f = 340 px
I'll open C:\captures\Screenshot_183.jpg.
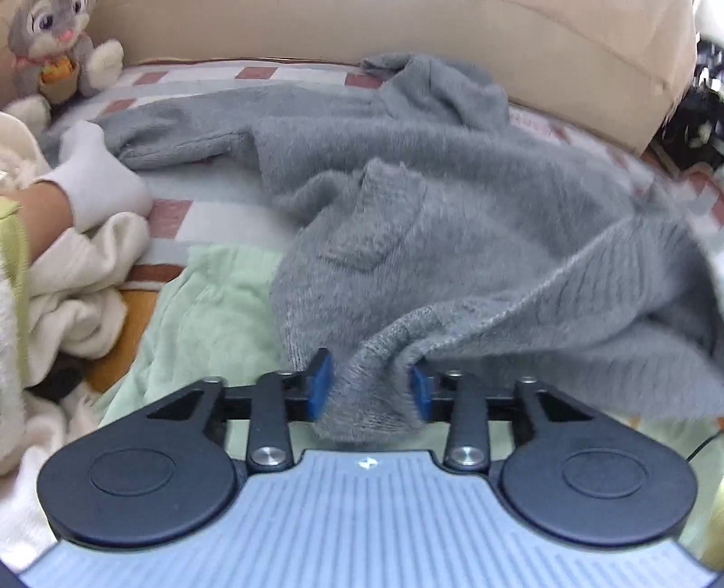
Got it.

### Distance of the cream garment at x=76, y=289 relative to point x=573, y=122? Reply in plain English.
Just about 0.938m.

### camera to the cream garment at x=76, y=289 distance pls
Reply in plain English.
Estimated at 0.184m.

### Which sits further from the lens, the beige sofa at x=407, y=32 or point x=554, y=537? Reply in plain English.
The more distant is the beige sofa at x=407, y=32.

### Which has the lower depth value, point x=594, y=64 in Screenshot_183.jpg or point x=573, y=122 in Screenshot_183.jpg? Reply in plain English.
It's point x=594, y=64 in Screenshot_183.jpg.

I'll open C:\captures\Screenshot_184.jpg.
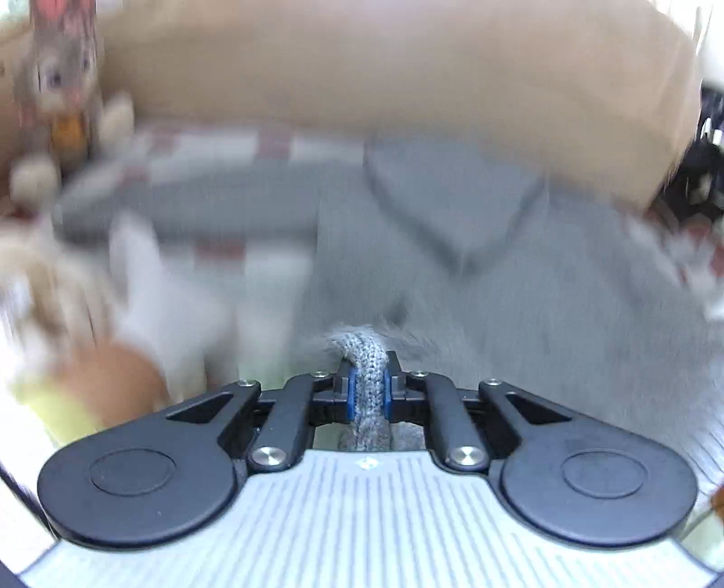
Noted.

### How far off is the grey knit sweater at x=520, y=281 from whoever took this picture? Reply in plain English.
0.451m from the camera.

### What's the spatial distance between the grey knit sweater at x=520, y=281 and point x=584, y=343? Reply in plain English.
Roughly 0.133m in a straight line.

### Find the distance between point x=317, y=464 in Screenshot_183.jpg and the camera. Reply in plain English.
The camera is 0.064m from point x=317, y=464 in Screenshot_183.jpg.

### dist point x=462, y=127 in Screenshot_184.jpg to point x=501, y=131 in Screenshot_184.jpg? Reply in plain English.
Close to 0.085m.

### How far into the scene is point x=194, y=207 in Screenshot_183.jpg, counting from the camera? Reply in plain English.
Roughly 0.294m.

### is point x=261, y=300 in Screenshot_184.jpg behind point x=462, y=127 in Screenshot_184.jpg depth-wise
no

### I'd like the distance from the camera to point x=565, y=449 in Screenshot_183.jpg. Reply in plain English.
Roughly 0.060m from the viewpoint.

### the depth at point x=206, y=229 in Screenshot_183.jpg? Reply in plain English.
It's 0.282m away.

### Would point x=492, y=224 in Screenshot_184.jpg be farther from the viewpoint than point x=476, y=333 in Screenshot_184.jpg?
yes

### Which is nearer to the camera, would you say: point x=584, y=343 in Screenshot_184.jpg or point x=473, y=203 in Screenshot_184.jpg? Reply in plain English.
Point x=584, y=343 in Screenshot_184.jpg is the nearer one.

